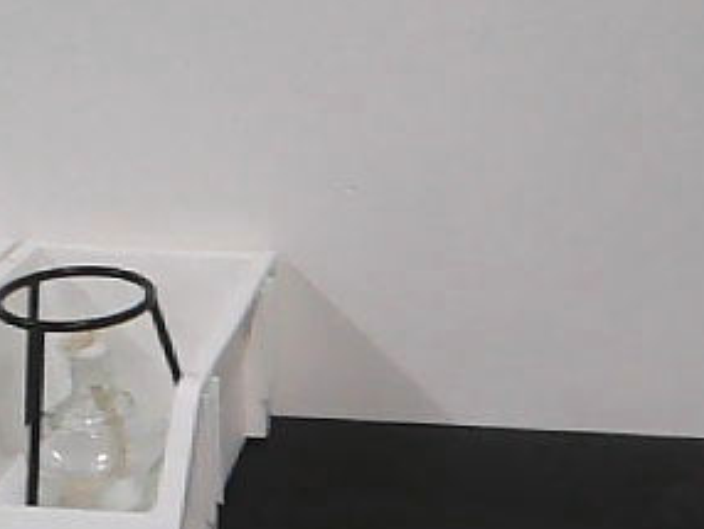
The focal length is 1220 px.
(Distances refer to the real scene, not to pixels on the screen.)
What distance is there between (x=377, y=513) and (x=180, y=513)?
6.04 inches

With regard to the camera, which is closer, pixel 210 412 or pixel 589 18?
pixel 210 412

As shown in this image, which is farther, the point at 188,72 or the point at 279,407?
the point at 279,407

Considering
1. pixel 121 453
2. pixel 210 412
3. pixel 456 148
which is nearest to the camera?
pixel 210 412

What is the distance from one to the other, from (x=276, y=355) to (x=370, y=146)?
14.8cm

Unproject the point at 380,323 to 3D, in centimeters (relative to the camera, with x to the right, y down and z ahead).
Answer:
(1.7, 3.7, 75.1)

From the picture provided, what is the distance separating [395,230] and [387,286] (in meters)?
0.037

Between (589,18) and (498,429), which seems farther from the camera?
(498,429)

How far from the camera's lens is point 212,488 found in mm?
594

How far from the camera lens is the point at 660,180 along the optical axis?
0.698 meters

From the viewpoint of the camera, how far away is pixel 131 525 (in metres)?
0.547

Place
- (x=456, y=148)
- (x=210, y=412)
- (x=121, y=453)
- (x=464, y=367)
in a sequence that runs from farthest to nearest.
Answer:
1. (x=464, y=367)
2. (x=456, y=148)
3. (x=121, y=453)
4. (x=210, y=412)

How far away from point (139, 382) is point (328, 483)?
0.413 feet

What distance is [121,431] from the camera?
65.1 centimetres

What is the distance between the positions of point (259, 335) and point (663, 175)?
0.253 m

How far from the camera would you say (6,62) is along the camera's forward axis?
721mm

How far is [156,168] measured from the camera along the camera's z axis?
732 millimetres

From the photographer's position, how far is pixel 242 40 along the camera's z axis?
2.295ft

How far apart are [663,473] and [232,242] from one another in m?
0.291

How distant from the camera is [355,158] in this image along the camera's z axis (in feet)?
2.348

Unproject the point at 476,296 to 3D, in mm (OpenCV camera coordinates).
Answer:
(75, 19, 736)

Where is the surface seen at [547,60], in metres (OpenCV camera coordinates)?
(0.108, -0.113, 0.683)

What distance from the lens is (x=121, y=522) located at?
0.548 m
